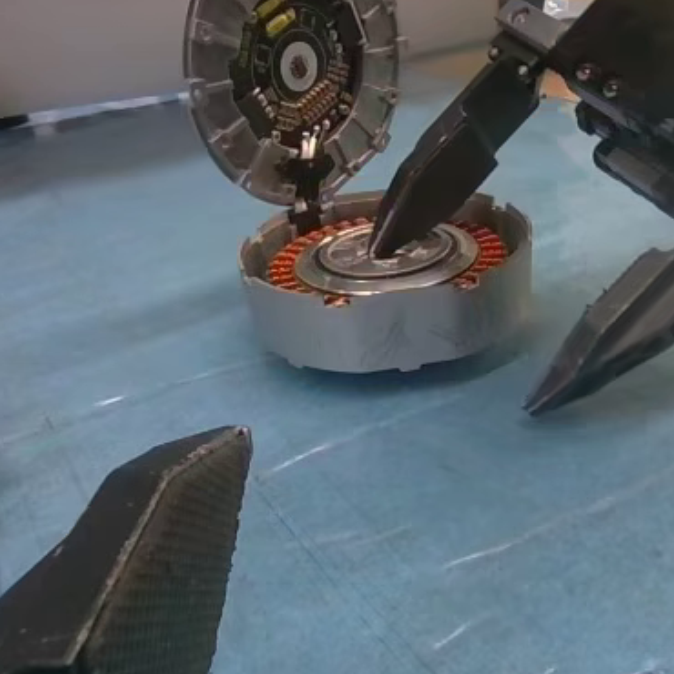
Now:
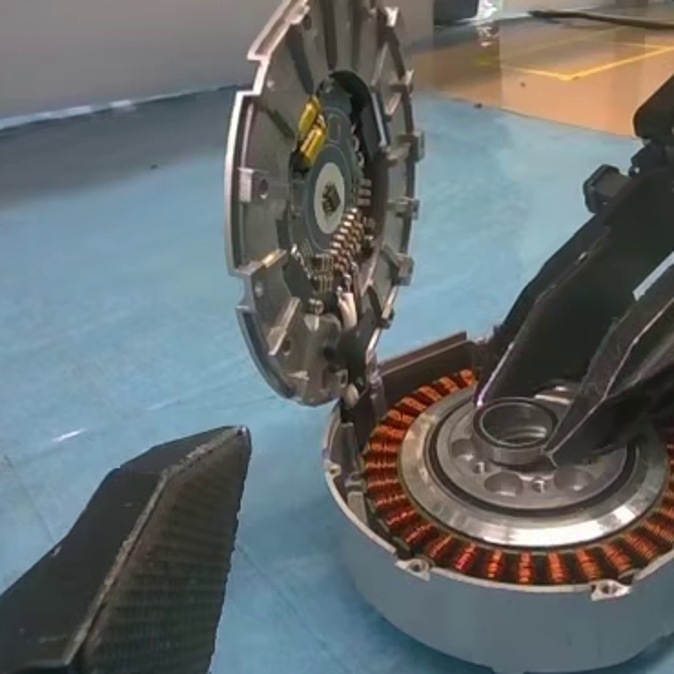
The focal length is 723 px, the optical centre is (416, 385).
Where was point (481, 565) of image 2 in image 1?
moved
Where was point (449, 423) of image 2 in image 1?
moved
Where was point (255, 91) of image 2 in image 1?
moved
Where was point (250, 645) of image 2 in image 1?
[286, 618]
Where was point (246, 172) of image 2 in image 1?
moved
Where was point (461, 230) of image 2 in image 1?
hidden
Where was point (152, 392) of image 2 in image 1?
[198, 361]
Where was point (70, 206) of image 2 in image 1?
[129, 187]
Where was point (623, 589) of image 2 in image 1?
moved
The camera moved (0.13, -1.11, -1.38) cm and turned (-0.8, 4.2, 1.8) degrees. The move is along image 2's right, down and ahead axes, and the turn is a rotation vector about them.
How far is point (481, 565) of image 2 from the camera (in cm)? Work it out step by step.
Same point in image 1: it moved, so can't triangulate
Depth ≈ 13.9 cm
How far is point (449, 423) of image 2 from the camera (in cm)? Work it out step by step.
Same point in image 1: it moved, so can't triangulate
Depth ≈ 16.8 cm
